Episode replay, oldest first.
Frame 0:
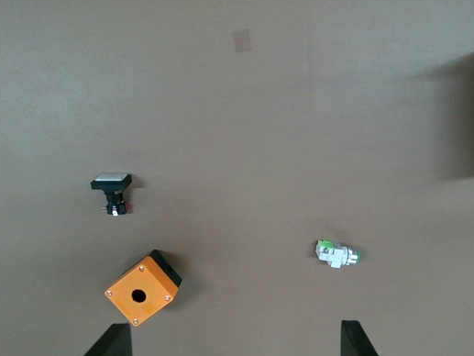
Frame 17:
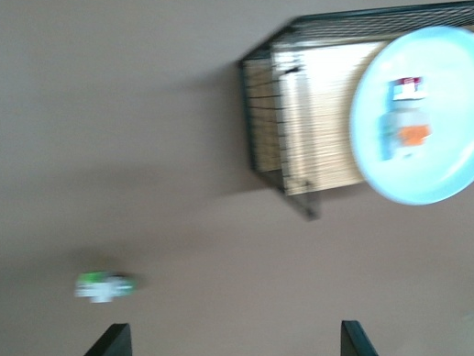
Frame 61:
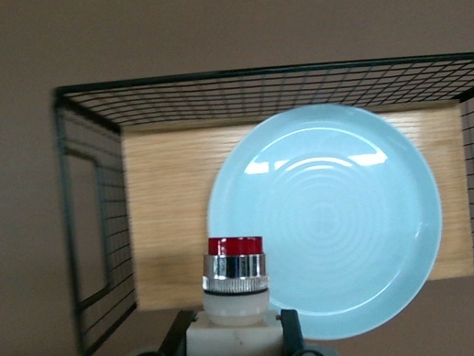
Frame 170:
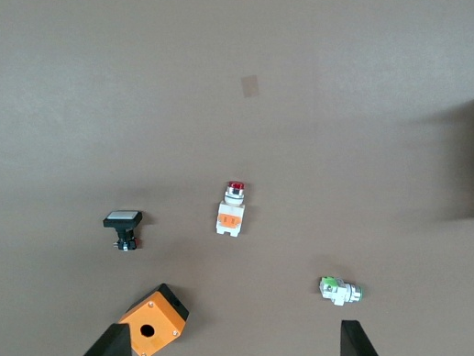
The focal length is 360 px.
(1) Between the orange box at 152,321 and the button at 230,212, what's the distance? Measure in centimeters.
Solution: 20.4 centimeters
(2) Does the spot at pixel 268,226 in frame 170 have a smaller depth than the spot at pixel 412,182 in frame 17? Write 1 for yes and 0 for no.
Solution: 0
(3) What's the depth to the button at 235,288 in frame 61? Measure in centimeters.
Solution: 13.5 centimeters
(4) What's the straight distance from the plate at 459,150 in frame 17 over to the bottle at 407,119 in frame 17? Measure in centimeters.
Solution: 9.9 centimeters
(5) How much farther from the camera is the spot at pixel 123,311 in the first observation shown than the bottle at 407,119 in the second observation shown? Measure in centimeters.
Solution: 18.6 centimeters
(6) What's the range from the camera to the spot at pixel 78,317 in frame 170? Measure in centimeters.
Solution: 61.5 centimeters
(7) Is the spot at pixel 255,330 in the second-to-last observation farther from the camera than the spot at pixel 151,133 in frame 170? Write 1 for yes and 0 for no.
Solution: 0
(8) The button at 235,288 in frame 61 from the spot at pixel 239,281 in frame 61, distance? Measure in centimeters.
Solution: 0.3 centimeters
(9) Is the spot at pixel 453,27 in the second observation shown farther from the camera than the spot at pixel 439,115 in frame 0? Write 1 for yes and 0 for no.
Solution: 0
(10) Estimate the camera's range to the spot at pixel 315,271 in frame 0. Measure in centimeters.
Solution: 56.6 centimeters
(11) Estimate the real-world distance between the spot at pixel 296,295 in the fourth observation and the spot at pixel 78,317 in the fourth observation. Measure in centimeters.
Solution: 37.6 centimeters
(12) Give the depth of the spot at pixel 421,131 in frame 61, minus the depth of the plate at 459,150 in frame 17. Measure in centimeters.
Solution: -10.2 centimeters
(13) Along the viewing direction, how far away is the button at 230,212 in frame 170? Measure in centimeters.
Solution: 53.4 centimeters
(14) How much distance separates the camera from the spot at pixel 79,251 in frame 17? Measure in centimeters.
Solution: 51.5 centimeters
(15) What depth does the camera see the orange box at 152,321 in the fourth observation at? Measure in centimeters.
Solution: 53.6 centimeters
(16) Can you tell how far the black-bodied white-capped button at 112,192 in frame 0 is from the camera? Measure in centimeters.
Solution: 53.4 centimeters
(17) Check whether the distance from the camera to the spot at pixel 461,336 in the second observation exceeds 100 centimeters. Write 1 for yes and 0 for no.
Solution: 0
